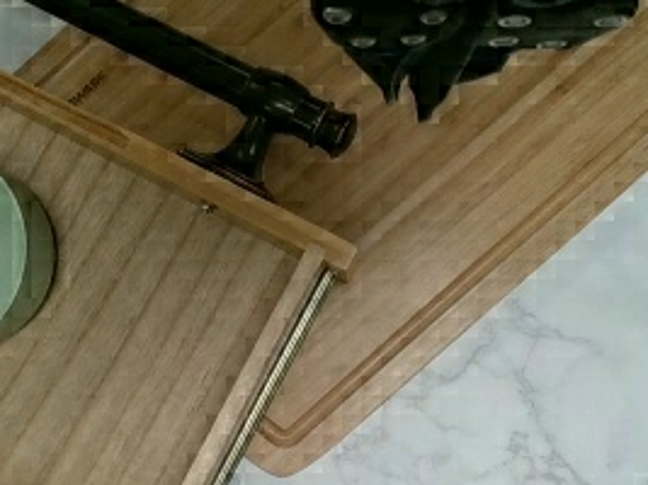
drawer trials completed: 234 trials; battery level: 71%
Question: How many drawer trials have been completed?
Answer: 234 drawer trials have been completed.

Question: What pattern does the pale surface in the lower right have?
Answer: Grey marble-like veins

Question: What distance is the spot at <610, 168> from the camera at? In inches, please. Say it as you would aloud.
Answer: Seventeen inches

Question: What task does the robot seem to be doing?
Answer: It seems to be reaching for the handle to open or close the wooden drawer or tray.

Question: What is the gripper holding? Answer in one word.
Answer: Nothing

